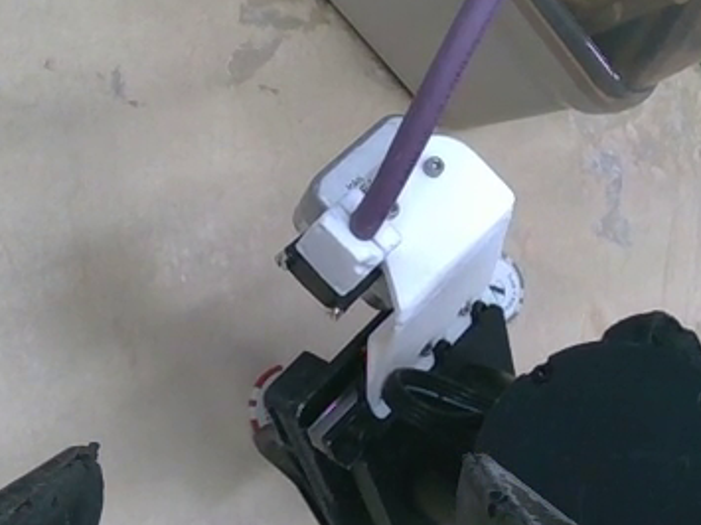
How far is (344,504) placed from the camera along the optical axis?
0.29m

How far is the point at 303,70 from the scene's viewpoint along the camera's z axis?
40.8cm

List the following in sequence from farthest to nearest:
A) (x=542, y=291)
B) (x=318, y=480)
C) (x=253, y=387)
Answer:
(x=542, y=291) > (x=253, y=387) > (x=318, y=480)

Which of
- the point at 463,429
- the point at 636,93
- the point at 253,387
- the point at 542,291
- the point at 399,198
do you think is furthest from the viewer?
the point at 542,291

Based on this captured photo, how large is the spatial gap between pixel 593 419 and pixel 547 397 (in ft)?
0.04

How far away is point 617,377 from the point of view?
0.18m

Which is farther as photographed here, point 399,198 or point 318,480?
point 318,480

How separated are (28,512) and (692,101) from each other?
0.55 m

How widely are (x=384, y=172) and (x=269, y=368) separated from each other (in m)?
0.20

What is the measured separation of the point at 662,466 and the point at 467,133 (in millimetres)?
314

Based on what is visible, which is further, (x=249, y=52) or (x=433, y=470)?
(x=249, y=52)

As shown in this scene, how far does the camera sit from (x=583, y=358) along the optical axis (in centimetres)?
18.2

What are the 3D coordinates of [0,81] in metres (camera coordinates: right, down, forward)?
(-0.137, -0.070, 0.333)

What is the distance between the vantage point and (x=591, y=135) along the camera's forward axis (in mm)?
509

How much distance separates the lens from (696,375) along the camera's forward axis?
0.554 feet

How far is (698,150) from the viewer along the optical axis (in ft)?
1.85

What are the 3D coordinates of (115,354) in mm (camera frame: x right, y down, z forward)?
(-97, 38, 344)

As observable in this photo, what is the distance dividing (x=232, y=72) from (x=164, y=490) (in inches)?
7.35

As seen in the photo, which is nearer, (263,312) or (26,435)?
(26,435)

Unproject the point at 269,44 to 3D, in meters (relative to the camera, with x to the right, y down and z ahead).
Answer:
(-0.038, -0.100, 0.400)

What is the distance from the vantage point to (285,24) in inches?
15.96

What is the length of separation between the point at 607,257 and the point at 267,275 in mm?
224

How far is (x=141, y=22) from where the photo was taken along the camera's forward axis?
36.7cm
